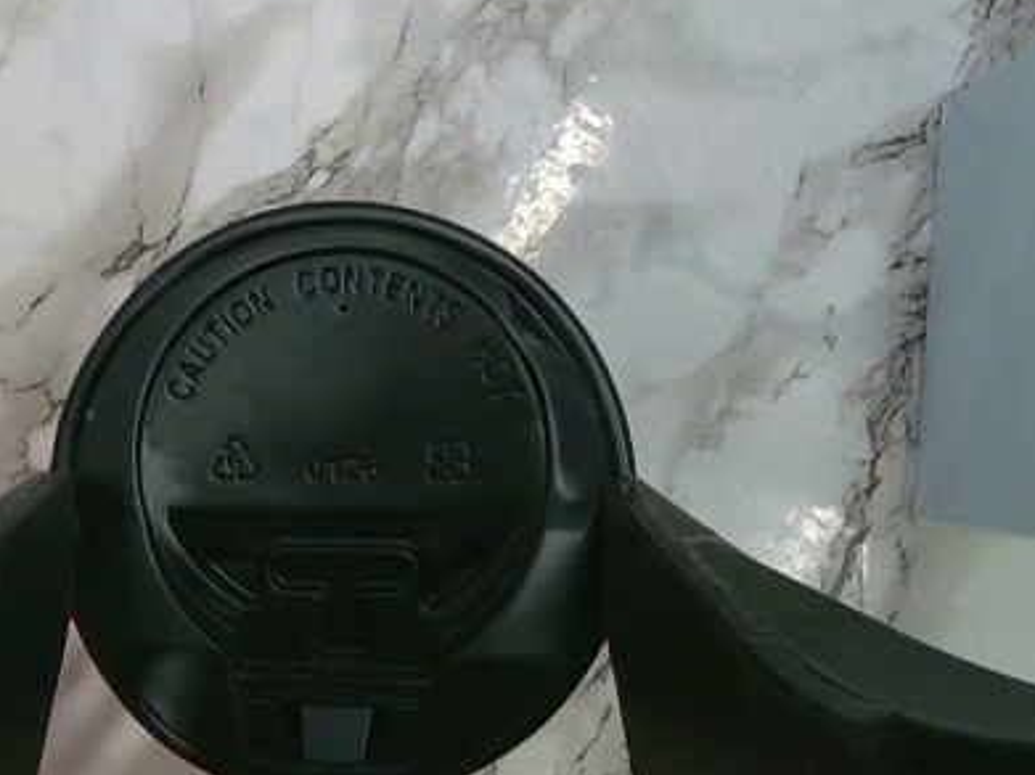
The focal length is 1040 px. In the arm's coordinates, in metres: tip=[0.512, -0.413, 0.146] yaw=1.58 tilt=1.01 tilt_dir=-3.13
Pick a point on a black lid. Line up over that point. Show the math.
Black lid: pixel (342, 435)
Spot straight below the gripper: (338, 500)
Offset right in the image ≈ 0.001 m
Offset up in the image ≈ 0.009 m
Image right, in the arm's axes = (cos(yaw), sin(yaw)) = (cos(1.58), sin(1.58)) = (-0.009, 1.000)
Image up, in the arm's axes = (-sin(yaw), cos(yaw)) = (-1.000, -0.009)
Move = offset right × image right + offset up × image up = 0.001 × (-0.009, 1.000) + 0.009 × (-1.000, -0.009) = (-0.009, 0.001) m
Target = tip + move = (0.512, -0.413) + (-0.009, 0.001) = (0.503, -0.412) m
Distance to move = √((-0.009)² + 0.001²) = 0.009 m
Lined up before the move (within 0.02 m)? 0.009 < 0.02, so yes
